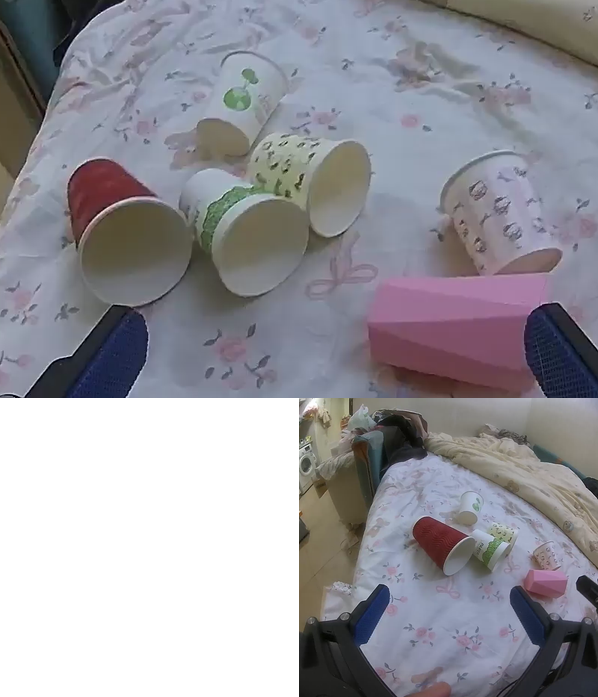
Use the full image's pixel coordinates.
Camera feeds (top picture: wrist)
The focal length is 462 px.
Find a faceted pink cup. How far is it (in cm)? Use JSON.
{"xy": [454, 339], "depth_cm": 22.3}
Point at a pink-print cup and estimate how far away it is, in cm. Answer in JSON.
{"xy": [495, 215], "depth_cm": 26.6}
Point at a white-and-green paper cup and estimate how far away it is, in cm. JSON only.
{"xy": [242, 225], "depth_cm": 28.4}
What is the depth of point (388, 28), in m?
0.537
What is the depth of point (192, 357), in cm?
28.6
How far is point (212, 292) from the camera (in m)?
0.321
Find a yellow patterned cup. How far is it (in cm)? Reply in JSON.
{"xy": [313, 177], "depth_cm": 30.3}
